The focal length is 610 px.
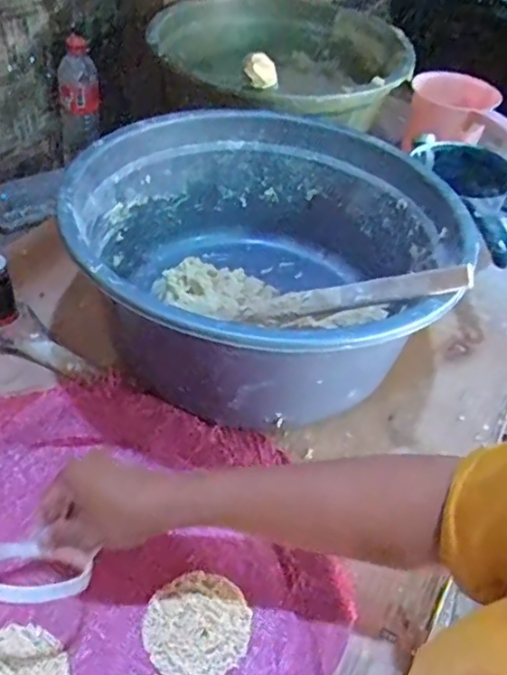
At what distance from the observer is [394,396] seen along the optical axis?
690 millimetres

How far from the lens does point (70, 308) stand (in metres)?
0.73

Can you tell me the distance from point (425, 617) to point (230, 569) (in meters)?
0.17

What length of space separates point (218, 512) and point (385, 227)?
45.1 centimetres

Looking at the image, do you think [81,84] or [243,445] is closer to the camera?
[243,445]

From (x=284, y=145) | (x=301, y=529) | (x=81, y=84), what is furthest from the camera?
(x=81, y=84)

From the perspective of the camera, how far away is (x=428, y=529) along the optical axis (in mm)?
439

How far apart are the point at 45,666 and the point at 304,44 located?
106.4 cm

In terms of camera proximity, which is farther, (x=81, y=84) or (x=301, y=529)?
(x=81, y=84)

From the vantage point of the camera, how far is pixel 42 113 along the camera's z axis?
3.376ft

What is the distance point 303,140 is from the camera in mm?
785

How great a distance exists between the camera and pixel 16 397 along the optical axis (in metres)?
0.63

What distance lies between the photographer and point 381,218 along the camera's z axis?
76.7cm

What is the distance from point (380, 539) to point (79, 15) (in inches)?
39.28

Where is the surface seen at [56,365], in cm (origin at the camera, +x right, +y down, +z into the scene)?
(-21.4, 3.0, 65.8)

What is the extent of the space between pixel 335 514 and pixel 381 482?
4.1cm

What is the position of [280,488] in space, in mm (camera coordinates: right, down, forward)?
(20, 111, 452)

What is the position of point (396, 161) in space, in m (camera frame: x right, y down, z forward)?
(0.172, -0.212, 0.733)

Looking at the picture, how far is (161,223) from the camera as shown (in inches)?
31.76

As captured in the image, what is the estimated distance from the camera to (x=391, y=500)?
0.44 meters

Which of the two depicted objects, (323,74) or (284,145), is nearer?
(284,145)

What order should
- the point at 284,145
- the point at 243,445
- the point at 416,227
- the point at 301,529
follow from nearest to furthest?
the point at 301,529 → the point at 243,445 → the point at 416,227 → the point at 284,145

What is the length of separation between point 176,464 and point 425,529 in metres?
0.25
